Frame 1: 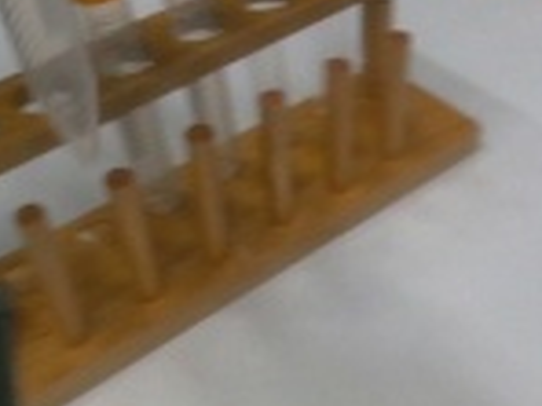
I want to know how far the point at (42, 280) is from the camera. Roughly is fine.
Roughly 0.25 m
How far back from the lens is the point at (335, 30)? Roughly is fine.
Roughly 0.45 m
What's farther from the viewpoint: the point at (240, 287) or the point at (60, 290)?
The point at (240, 287)
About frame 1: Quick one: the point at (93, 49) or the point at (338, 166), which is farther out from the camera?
The point at (338, 166)
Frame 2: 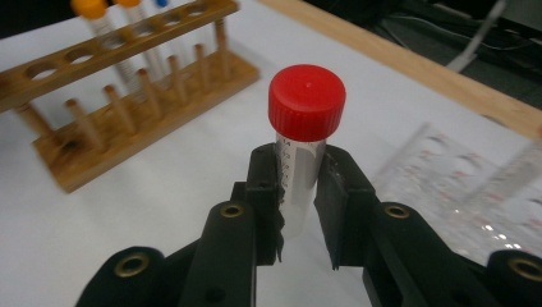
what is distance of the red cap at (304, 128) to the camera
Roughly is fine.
Roughly 0.06 m
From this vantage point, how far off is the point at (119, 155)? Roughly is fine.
Roughly 0.26 m
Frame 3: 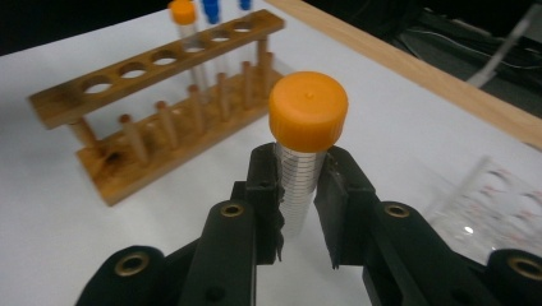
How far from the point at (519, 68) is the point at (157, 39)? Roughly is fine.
Roughly 1.85 m
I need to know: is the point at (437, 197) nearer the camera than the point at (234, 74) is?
Yes
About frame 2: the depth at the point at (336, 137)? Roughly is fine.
Roughly 0.30 m
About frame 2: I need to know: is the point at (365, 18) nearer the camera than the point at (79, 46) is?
No
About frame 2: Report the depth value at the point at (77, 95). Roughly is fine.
Roughly 0.33 m
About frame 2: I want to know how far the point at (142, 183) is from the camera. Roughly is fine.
Roughly 0.26 m
